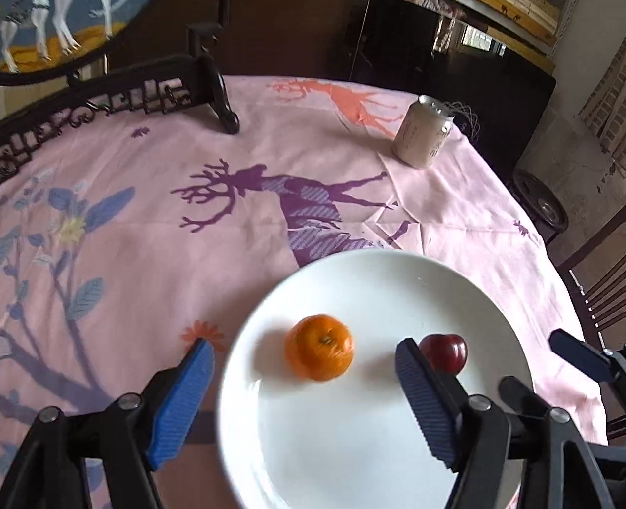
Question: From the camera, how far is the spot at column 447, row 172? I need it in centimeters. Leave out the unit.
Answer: 40.4

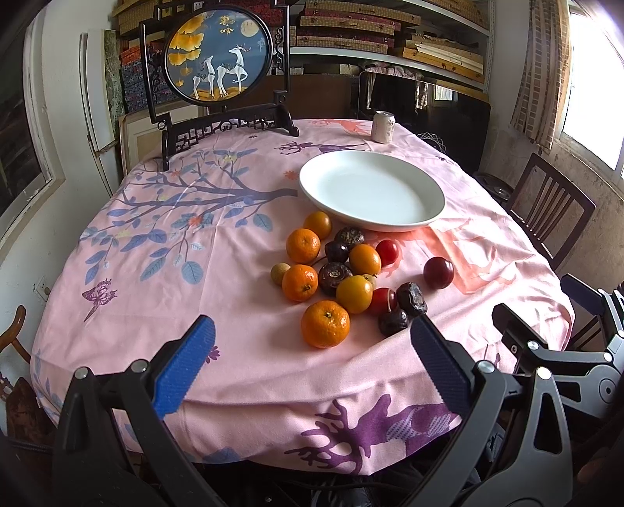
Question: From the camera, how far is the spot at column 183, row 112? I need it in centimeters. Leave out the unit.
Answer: 106.8

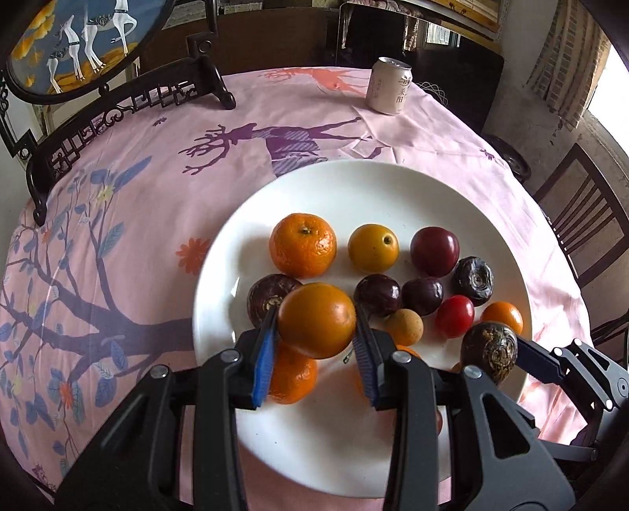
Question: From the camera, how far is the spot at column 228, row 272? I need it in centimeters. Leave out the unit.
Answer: 15.2

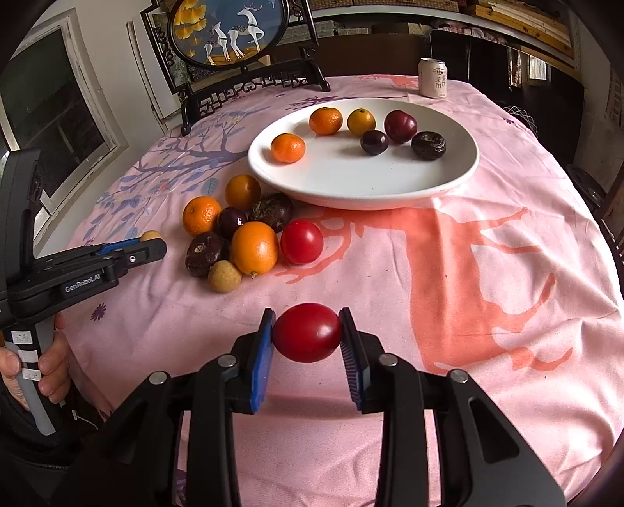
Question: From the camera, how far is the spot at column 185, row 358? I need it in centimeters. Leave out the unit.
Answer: 14.3

